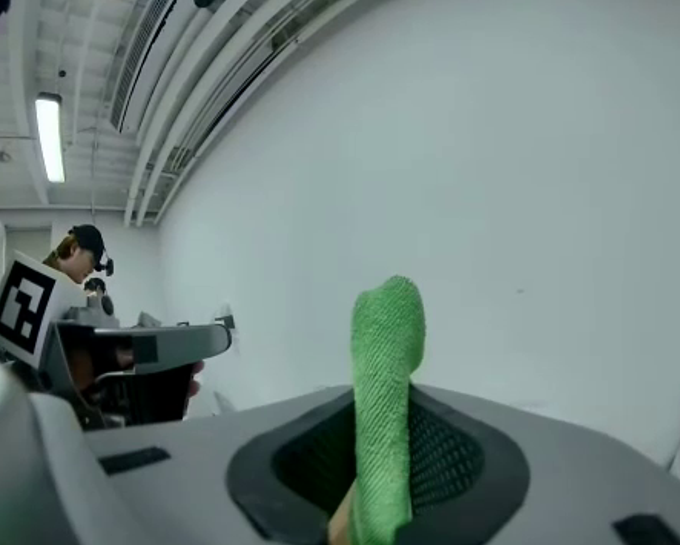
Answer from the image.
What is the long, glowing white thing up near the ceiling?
A ceiling light
Camera-to-spot at pixel <370, 472> range, in mm? Roughly is fine. Tell me briefly.
77 mm, roughly.
Does the spot at pixel <295, 361> or the spot at pixel <410, 180> sit farther from the camera? Answer in a sentence.
My answer is the spot at pixel <295, 361>.
Now determine: the spot at pixel <427, 254> or the spot at pixel <200, 132>, which is farther from the camera? Tell me briefly.
the spot at pixel <200, 132>
Which sits further from the lens, the spot at pixel <393, 166> or the cloth @ <384, 381>? Answer in a sentence.
The spot at pixel <393, 166> is further.
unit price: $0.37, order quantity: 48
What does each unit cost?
Each unit costs $0.37.
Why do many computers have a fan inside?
The fan moves air through the computer to keep its parts from overheating.
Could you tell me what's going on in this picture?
A gripper holds up a folded green cloth in front of a plain white wall, while a person in a dark cap stands at the left near another device with a black-and-white marker.
